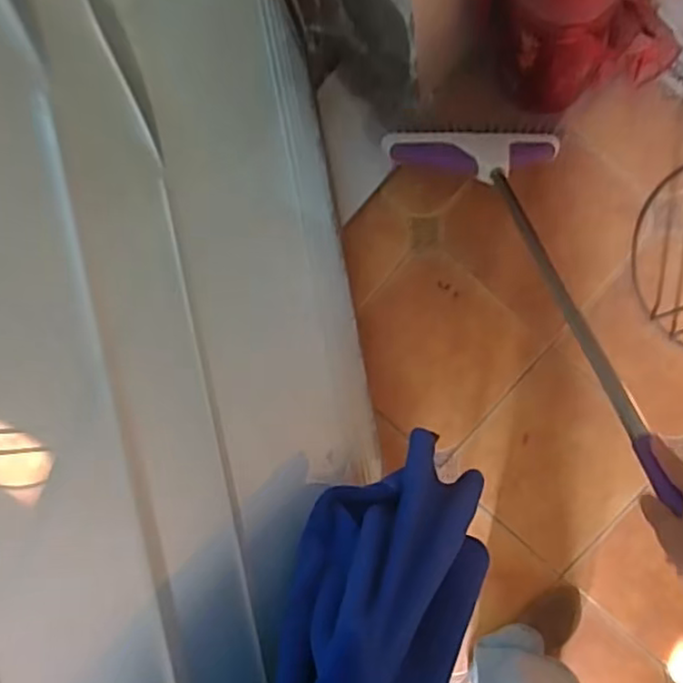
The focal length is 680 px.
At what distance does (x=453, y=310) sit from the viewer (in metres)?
1.22

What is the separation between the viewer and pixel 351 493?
1.727 feet

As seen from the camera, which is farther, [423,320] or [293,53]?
[423,320]

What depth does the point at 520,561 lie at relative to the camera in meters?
1.17

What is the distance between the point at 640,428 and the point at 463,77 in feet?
2.73

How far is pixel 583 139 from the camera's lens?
3.916ft

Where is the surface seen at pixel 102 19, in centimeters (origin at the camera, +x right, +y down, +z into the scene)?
(-10.5, -14.0, 34.7)

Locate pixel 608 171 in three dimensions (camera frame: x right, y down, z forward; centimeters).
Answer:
(46.4, -28.4, 117.9)

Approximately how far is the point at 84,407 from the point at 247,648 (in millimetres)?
160

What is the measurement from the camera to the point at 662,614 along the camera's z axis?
3.924 ft

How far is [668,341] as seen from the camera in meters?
1.14

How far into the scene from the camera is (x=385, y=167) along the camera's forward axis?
123.8 cm

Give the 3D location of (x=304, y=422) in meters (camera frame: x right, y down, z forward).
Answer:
(-0.056, 0.141, 1.123)

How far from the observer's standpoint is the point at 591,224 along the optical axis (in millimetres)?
1193

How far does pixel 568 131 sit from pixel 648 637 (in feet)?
3.15

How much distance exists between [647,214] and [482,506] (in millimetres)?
582

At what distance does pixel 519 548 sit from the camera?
3.840ft

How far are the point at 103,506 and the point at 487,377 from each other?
1.03 metres

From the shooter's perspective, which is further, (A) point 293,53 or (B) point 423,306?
(B) point 423,306

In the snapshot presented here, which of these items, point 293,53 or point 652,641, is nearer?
point 293,53

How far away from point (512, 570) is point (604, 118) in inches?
31.75
